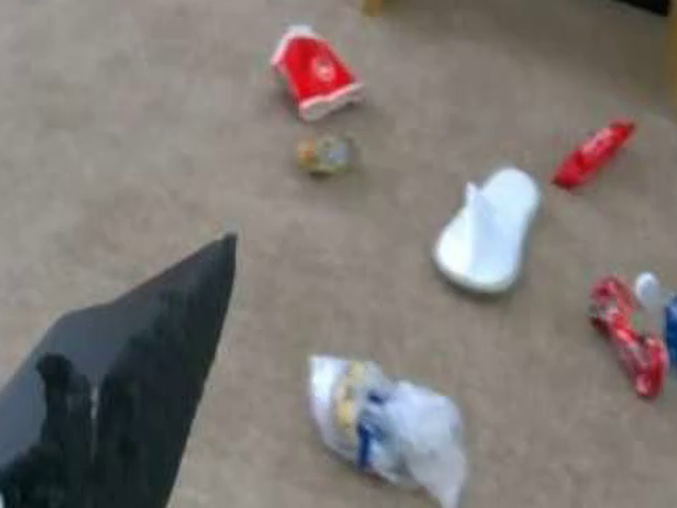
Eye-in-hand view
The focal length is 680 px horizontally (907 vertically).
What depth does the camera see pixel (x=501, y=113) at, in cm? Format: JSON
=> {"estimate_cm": 121.1}
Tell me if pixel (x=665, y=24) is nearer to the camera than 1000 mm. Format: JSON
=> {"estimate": false}
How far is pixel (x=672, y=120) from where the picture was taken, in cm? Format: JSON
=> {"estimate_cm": 132.8}
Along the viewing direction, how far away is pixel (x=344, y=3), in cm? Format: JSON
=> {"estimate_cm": 144.3}
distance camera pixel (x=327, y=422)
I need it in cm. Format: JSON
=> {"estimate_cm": 64.3}
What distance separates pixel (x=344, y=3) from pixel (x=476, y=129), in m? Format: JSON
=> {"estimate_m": 0.435}
